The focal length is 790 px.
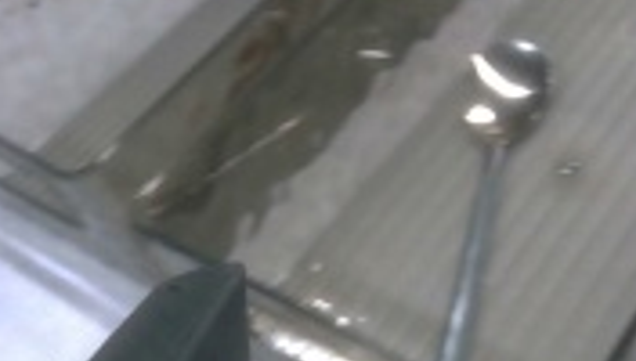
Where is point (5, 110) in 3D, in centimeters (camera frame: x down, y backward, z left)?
(-3.3, -40.9, 15.1)

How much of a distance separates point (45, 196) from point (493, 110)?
0.596 ft

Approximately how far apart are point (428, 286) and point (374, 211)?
4.7 cm

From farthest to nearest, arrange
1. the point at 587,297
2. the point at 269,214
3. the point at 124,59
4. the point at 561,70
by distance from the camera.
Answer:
the point at 124,59
the point at 561,70
the point at 269,214
the point at 587,297

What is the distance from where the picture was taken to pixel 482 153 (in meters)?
0.323

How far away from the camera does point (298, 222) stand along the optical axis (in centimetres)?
31.9

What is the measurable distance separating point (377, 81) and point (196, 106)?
0.073 meters

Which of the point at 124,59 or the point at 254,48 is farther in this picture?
the point at 124,59

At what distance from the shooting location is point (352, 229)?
0.318 m

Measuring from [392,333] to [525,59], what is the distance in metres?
0.128

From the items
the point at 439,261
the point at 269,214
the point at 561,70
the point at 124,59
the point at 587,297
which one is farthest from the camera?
the point at 124,59

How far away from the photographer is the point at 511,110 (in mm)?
314

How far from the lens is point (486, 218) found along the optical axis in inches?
11.80

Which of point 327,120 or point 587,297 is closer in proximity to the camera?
point 587,297

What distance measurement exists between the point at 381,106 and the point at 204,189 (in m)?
0.082

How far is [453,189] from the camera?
31.5cm

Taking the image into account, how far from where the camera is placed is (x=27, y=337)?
337 millimetres

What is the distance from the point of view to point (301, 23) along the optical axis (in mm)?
321

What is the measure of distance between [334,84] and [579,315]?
12.6 centimetres

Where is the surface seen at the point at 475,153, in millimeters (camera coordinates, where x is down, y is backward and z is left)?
(-11, -325, -66)

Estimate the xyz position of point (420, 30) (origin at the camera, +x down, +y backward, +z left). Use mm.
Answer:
(-62, -331, -44)

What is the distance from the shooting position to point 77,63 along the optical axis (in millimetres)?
430
